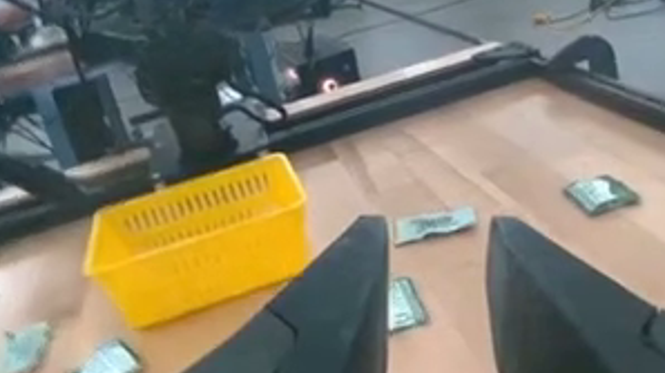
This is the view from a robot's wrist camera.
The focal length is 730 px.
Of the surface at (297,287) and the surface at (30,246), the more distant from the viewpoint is the surface at (30,246).
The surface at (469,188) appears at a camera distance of 58.2 centimetres.
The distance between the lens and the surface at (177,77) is 69.1 centimetres.
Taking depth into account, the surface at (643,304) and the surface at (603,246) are 40.5 centimetres apart.
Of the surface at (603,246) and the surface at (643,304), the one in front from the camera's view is the surface at (643,304).
